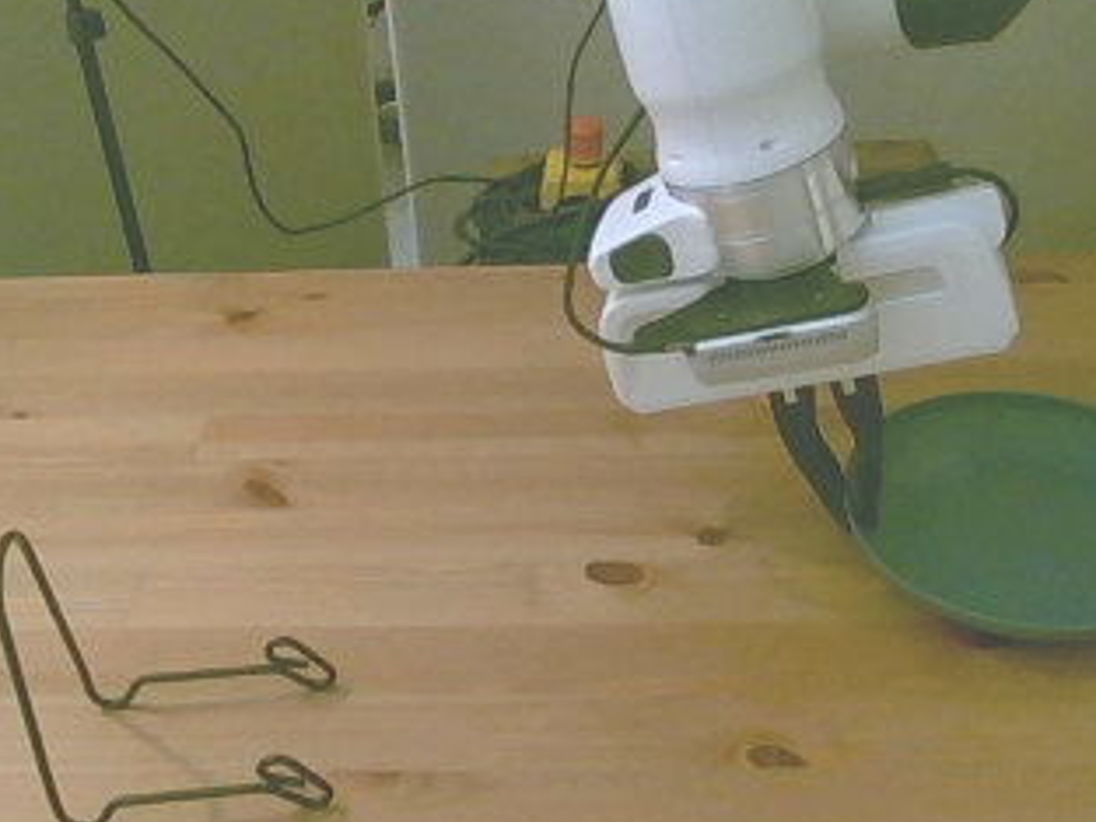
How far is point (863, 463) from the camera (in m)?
0.70
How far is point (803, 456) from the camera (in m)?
0.70
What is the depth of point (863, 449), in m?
0.69
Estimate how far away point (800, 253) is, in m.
0.61
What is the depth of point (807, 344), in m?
0.66
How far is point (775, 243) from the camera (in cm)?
60.4
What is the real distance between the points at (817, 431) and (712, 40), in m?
0.22
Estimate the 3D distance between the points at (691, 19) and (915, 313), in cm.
18.0
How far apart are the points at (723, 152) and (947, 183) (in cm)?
10.6
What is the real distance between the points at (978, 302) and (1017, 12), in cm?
13.0
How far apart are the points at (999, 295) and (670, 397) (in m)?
0.17
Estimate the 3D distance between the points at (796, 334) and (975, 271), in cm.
8.7
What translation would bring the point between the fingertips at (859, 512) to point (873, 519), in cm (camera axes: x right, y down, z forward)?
0.4, 0.2, -1.3
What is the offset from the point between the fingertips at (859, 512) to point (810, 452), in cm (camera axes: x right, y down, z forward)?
-3.1, -3.3, -2.7
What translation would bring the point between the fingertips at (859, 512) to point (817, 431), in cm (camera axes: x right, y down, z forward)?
-2.9, -4.4, -3.5
